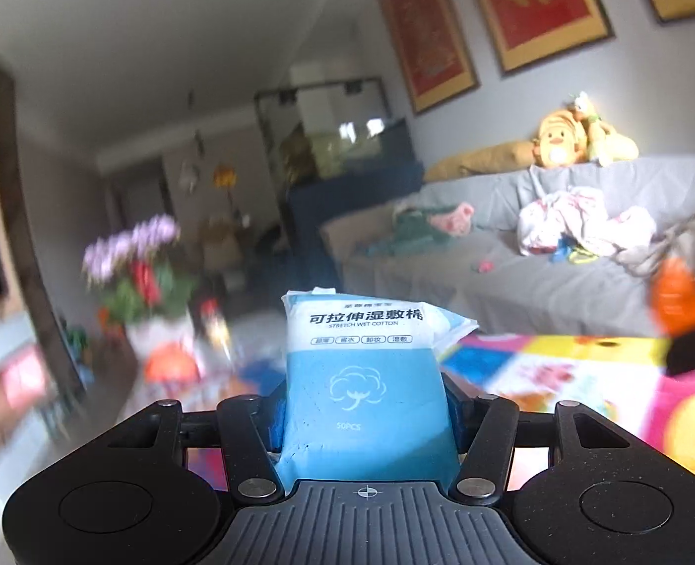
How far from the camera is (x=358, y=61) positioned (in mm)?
2852

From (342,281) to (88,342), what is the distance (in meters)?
2.160

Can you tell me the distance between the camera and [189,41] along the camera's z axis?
2655 mm

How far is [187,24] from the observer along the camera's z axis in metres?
2.355

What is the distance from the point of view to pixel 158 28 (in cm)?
224.1

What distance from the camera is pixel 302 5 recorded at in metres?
2.534

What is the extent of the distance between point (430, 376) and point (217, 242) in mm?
3903

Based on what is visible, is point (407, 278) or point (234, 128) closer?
point (407, 278)

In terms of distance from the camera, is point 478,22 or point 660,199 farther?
point 478,22

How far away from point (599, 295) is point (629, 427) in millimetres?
568

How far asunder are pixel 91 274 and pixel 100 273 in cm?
7.1

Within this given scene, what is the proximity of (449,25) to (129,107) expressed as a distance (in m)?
3.745

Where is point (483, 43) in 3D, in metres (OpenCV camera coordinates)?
(0.711, -1.288, 1.589)

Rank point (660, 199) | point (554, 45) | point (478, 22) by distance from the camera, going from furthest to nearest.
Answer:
1. point (478, 22)
2. point (554, 45)
3. point (660, 199)

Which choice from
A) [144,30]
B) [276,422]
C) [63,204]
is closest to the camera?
[276,422]

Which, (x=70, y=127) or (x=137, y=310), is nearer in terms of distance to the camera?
(x=137, y=310)

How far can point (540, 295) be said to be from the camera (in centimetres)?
85.1

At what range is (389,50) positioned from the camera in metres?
2.381

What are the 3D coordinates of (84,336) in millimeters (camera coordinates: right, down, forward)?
(-2144, 425, 2438)

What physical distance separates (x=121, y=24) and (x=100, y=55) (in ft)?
1.549

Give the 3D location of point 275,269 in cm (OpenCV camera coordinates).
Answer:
(-84.7, -14.9, 428.9)

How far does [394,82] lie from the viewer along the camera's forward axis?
2.471 meters

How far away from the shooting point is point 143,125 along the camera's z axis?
426.2 centimetres
